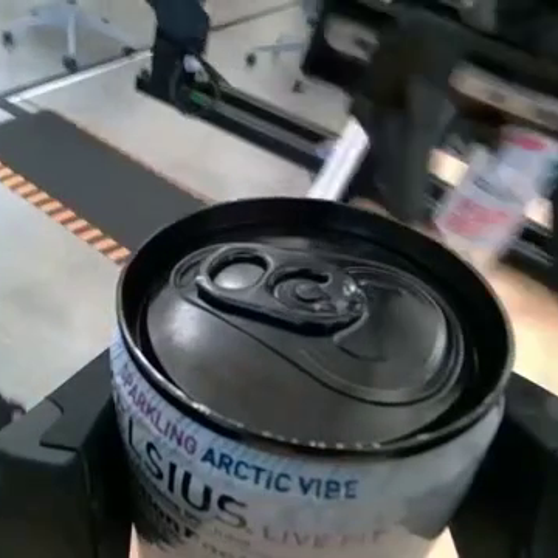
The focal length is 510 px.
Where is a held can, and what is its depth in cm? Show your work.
Pixel: (310, 380)
Endpoints: (112, 377), (507, 377)
Apparent span = 507 - 112 = 395 px
Actual span: about 5.4 cm
Distance = focal length * actual span / apparent span = 510 * 5.4 / 395 = 7.0 cm
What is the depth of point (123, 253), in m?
1.579
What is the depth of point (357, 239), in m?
0.091
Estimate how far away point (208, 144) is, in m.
2.189
